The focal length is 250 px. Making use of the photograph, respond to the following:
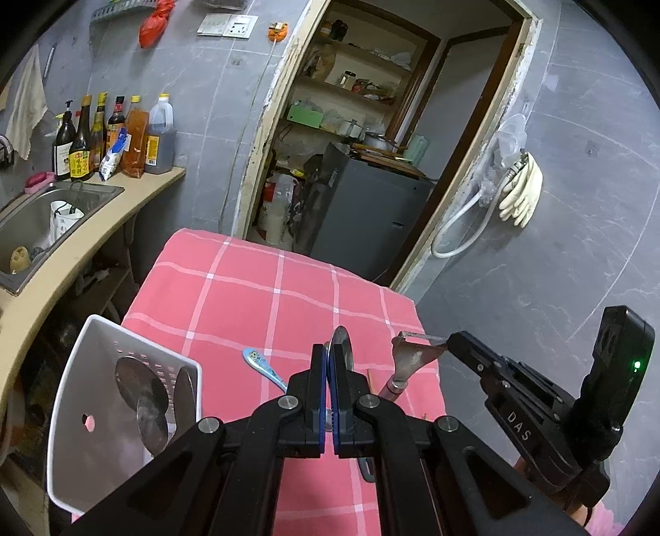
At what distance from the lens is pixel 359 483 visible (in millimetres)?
231

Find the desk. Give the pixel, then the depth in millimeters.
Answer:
(256, 297), 369 millimeters

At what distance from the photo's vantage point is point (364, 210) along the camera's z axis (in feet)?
4.042

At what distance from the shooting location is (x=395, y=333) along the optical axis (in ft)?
1.450

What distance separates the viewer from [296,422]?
73mm

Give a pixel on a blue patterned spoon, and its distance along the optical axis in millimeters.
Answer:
(260,363), 305 millimeters

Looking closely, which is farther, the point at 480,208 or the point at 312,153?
the point at 312,153

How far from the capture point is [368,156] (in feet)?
3.663

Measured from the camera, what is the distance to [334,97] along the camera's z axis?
159.1cm

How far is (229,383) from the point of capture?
27.1 cm

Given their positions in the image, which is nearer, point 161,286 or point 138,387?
point 138,387

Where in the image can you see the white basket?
(74, 370)

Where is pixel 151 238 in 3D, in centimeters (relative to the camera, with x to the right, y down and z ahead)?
(-68.3, -19.3, 81.2)

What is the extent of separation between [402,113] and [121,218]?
1.949 m

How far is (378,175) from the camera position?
1114 mm

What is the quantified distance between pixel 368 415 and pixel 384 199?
49.71 inches

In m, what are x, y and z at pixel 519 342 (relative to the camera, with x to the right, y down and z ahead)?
(0.574, 0.164, 0.580)

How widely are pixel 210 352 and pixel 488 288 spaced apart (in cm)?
84.6

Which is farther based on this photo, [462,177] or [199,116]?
[462,177]

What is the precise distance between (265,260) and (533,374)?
1.367 feet

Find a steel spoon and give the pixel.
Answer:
(347,347)
